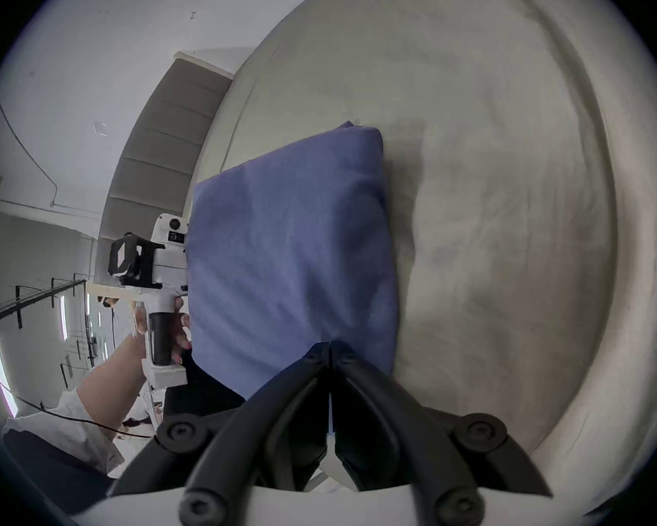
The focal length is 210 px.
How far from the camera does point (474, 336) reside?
0.250ft

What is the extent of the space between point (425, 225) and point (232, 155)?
1.137 feet

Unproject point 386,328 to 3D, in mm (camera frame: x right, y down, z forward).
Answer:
(30, 35, 106)

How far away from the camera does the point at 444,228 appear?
8.7cm

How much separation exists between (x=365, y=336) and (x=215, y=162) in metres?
0.49

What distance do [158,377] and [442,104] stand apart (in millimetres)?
407

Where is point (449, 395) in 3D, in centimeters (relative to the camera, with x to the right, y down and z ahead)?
(5.8, 6.4, 7.9)

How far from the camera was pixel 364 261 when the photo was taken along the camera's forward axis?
108 mm

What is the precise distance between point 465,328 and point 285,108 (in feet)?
0.90

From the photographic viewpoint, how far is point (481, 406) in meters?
0.07

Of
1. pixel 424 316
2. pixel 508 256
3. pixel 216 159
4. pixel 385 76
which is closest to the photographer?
pixel 508 256

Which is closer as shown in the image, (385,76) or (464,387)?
(464,387)

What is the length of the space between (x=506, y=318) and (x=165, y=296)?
1.045 ft

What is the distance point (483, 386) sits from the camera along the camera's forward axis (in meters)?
0.07

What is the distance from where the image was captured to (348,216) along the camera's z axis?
0.346ft

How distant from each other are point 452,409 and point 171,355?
0.33 metres

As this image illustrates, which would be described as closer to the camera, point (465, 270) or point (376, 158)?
point (465, 270)

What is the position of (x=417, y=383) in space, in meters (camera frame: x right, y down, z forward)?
(0.045, 0.061, 0.091)

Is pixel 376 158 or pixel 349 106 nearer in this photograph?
pixel 376 158

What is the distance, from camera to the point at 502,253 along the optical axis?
69mm

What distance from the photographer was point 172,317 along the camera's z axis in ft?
0.76

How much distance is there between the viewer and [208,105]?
72.5 centimetres

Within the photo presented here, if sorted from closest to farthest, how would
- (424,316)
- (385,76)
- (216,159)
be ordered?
(424,316) < (385,76) < (216,159)
